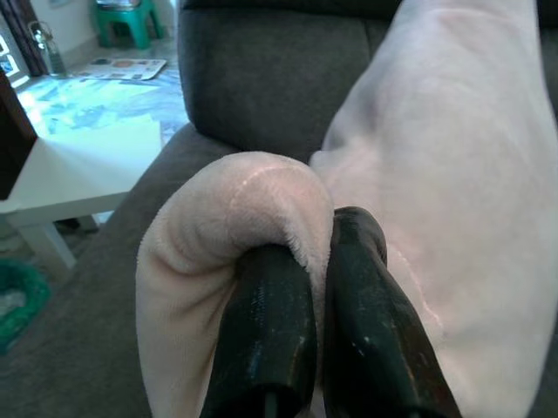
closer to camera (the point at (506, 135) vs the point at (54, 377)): point at (506, 135)
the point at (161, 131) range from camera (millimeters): 1008
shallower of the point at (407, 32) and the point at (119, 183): point at (407, 32)
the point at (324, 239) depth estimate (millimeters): 71
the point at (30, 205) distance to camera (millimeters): 788
